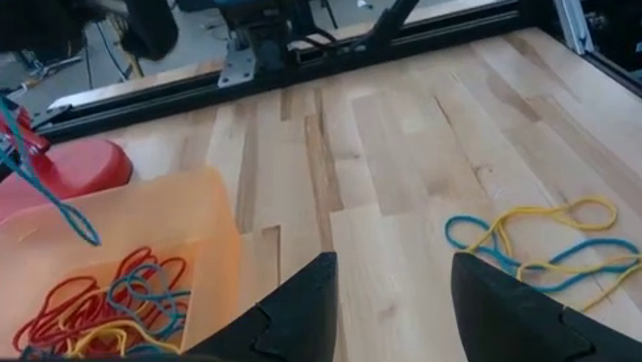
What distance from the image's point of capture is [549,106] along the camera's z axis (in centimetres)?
41.1

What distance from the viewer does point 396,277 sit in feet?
0.98

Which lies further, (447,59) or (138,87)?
(138,87)

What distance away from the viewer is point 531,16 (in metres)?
0.56

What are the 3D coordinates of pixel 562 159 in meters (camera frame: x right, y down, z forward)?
(0.208, -0.019, 0.347)

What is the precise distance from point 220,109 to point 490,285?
544 mm

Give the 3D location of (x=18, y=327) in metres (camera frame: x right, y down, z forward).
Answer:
(-0.236, 0.115, 0.348)

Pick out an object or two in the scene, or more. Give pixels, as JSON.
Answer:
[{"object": "loose bands", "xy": [590, 252]}]

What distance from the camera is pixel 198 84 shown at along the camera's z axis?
63.7 cm

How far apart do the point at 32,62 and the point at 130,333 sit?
422.5 centimetres

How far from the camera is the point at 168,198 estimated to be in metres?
0.36

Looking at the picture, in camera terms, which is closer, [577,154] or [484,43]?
[577,154]

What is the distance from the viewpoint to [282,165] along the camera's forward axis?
445mm

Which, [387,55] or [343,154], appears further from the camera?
[387,55]

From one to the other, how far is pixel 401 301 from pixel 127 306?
206mm

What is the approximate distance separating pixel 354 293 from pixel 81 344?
0.19 metres

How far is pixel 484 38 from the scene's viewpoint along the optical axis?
569mm

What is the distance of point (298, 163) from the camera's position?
1.449 feet
